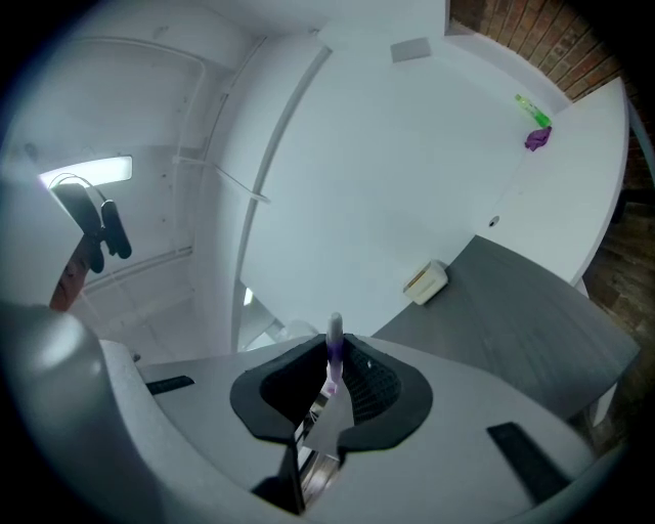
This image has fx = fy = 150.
Input: Which of the spot at 335,352 and the spot at pixel 294,308 is at the front, depth-wise?
Output: The spot at 335,352.
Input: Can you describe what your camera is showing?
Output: A fisheye view past your gripper shows white walls, a white and a grey surface with a few small items on them, a brick wall to one side and a bright ceiling light.
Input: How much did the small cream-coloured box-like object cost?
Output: Can't tell from a photo.
Input: Which is at less depth: the spot at pixel 453,267 or the spot at pixel 198,286?
Output: The spot at pixel 453,267.
Input: Given the spot at pixel 348,284 and the spot at pixel 336,169, return the one closer to the camera.
Output: The spot at pixel 336,169.
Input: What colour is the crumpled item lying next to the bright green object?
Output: The crumpled item is purple.
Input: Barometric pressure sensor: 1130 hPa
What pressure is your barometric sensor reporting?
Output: The barometric sensor reports 1130 hPa.
Input: Tell me the distance from the viewpoint to the spot at pixel 459,262. [centimeters]
Output: Around 59.6 cm.
